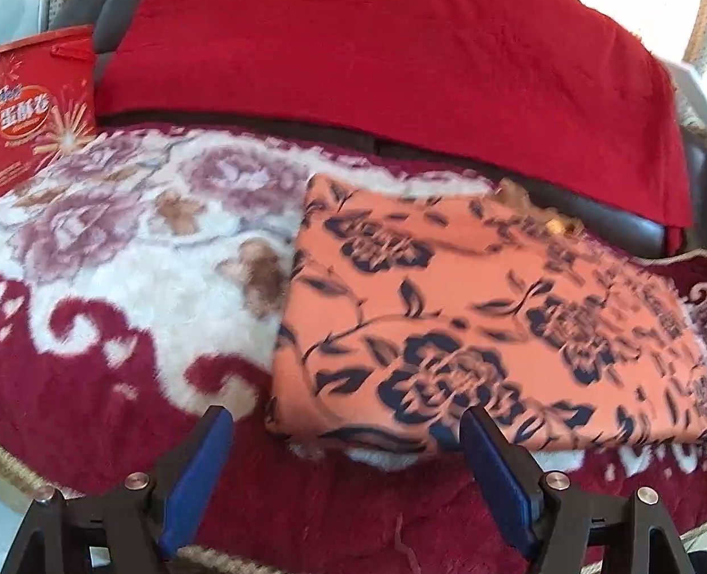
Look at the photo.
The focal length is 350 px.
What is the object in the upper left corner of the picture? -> It is a red package with Chinese writing and a firework design on it.
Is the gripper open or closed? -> It is open.
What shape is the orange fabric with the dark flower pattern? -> It is roughly rectangular.
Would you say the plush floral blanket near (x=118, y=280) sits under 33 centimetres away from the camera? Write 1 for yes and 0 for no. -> 1
